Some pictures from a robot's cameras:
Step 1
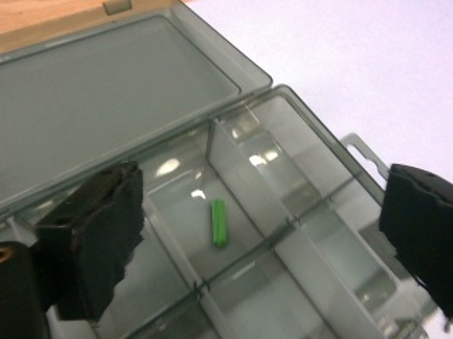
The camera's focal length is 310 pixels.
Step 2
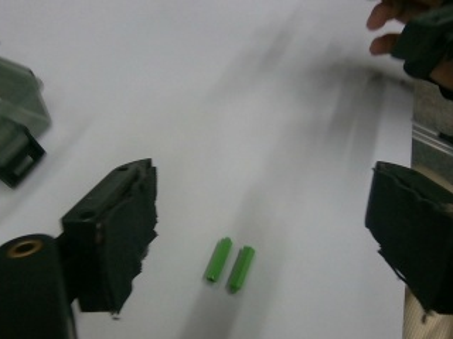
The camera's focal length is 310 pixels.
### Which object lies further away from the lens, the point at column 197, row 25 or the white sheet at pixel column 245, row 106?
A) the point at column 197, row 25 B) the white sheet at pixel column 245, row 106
A

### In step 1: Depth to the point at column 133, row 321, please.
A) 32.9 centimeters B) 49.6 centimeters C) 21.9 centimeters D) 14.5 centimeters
D

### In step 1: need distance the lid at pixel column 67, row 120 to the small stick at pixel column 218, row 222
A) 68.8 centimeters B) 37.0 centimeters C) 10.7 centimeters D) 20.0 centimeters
C

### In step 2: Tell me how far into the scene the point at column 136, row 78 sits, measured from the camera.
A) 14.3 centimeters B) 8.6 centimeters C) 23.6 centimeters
C

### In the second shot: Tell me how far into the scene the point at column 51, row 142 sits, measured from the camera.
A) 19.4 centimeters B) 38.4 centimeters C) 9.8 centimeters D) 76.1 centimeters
A

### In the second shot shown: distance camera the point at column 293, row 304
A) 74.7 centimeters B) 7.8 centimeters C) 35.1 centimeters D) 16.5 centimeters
D

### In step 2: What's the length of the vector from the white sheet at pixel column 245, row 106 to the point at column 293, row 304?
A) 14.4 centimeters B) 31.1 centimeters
A

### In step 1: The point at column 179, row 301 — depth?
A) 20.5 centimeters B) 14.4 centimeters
B

